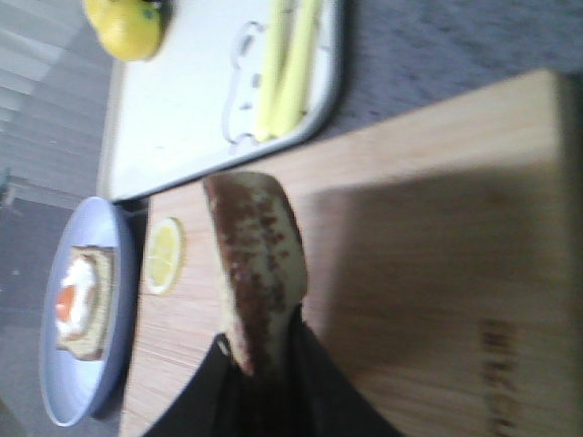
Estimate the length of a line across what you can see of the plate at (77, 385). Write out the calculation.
Actual span ≈ 20.8 cm
Opposite edges: (74, 424), (102, 199)
Span in pixels = √((102 − 74)² + (424 − 199)²) = 227 px
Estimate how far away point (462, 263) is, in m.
0.18
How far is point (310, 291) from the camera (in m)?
0.25
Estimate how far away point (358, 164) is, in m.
0.24
